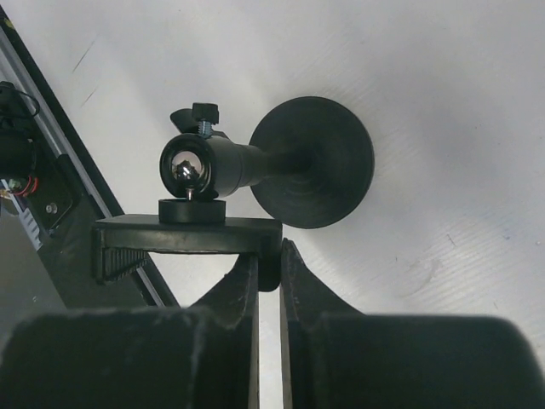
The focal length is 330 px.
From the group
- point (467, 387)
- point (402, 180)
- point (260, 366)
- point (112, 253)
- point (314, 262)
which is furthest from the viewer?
point (260, 366)

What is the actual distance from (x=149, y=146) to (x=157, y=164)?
2.1 cm

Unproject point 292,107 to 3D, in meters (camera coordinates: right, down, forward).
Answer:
(0.016, -0.088, 0.288)

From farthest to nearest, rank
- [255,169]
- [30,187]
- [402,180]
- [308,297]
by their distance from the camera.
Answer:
[30,187] → [402,180] → [255,169] → [308,297]

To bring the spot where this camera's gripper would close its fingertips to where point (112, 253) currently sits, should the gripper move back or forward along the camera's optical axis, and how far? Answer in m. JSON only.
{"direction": "back", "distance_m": 0.022}

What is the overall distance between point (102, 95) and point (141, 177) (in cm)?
10.8

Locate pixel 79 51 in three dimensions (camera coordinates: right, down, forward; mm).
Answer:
(-228, -185, 387)

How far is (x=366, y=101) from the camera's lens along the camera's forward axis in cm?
26.8

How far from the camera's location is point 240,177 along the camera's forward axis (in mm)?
164

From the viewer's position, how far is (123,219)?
13.9cm

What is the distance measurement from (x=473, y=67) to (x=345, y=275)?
18.7 cm

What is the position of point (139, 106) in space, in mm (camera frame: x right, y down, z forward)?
(-146, -112, 360)

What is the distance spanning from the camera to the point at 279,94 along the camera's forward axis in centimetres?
29.6

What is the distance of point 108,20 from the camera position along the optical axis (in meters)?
0.365

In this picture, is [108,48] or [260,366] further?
[108,48]

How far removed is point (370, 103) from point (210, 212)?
7.38 inches

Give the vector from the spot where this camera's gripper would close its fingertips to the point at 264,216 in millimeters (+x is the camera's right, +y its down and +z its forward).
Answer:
(-7, -10, 165)

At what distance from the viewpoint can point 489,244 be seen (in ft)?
0.804

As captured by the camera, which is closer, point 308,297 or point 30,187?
point 308,297

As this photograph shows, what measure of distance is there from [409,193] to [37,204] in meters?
0.449

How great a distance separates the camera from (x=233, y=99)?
12.38 inches

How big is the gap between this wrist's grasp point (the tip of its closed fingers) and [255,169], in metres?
0.053

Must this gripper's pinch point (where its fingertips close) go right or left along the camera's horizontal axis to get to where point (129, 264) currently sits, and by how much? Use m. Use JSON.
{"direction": "left", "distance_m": 0.058}

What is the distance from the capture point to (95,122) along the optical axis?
15.26 inches

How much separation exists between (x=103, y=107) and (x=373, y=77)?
300 millimetres

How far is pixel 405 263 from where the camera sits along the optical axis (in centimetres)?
26.9

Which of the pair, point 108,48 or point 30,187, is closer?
point 108,48
